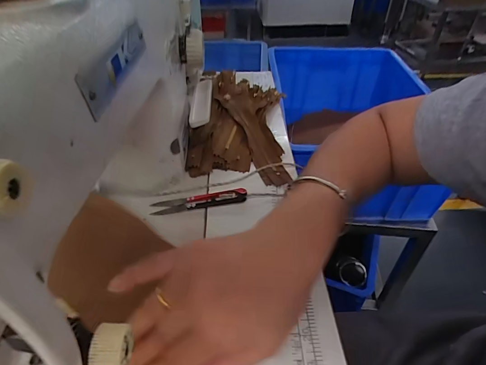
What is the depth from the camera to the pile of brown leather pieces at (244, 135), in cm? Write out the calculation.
Opposite edges: (232, 71), (232, 171)
Physical span across the view ≈ 14.7 cm
Span in pixels = 171 - 71 = 100 px
Focal length ≈ 330 px
Distance from the camera = focal length * physical span / span in pixels = 330 * 14.7 / 100 = 48.5 cm
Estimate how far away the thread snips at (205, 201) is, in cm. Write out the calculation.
Opposite edges: (151, 213), (247, 196)
Physical span across the view ≈ 10.9 cm
Span in pixels = sqrt((247 - 151)^2 + (213 - 196)^2) = 97 px
Distance from the camera = focal length * physical span / span in pixels = 330 * 10.9 / 97 = 37.1 cm
